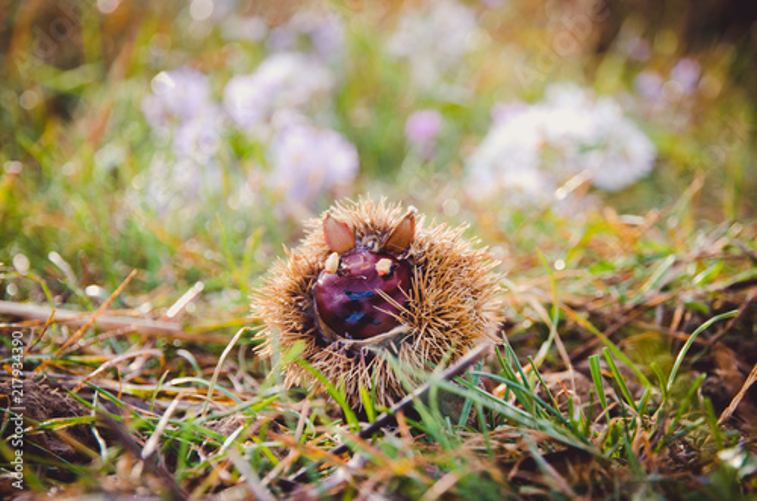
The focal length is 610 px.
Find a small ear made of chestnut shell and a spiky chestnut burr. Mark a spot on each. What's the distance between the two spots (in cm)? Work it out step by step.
Small ear made of chestnut shell: at (401, 233), depth ≈ 14.9 cm
Spiky chestnut burr: at (377, 298), depth ≈ 14.5 cm
Offset across the image ≈ 1.7 cm
Depth offset = 14.9 - 14.5 = 0.4 cm
Straight-line distance = √(offset across the image² + depth offset²) = √(1.7² + 0.4²) = 1.7 cm
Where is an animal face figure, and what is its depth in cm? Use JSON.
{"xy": [364, 282], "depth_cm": 14.5}
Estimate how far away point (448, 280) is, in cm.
14.7
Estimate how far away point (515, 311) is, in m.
0.217
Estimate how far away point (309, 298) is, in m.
0.152
